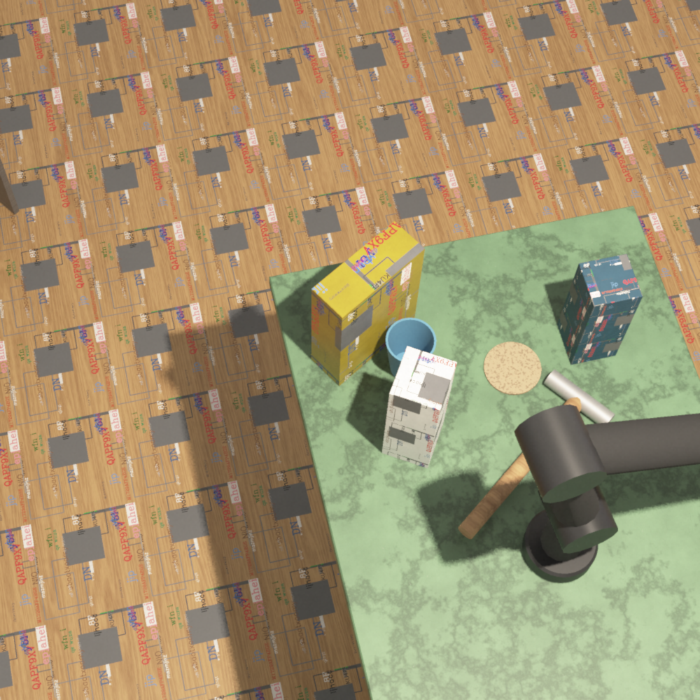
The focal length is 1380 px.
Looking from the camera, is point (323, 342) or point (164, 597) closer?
point (323, 342)

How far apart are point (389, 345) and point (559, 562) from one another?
0.393 meters

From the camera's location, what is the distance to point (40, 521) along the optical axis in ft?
9.115

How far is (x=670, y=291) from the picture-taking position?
9.992 ft

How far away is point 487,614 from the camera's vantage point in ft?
6.253

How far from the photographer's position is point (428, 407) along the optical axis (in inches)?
71.32

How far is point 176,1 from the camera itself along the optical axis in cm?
335.9

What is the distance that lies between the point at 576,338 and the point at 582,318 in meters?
0.057

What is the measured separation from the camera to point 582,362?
2075 millimetres

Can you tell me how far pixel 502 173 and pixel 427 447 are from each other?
1373 mm

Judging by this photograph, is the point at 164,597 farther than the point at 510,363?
Yes

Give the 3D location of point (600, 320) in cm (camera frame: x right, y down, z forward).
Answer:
(35.3, -4.2, 195.1)

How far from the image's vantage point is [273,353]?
2.954 meters

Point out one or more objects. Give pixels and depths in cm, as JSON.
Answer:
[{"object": "box", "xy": [598, 309], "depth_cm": 191.6}]

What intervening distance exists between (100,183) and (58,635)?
3.391ft

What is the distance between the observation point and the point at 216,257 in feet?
10.015

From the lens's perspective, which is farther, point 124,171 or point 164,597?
point 124,171

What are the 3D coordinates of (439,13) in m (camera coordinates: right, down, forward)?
(0.219, -0.817, 3.364)
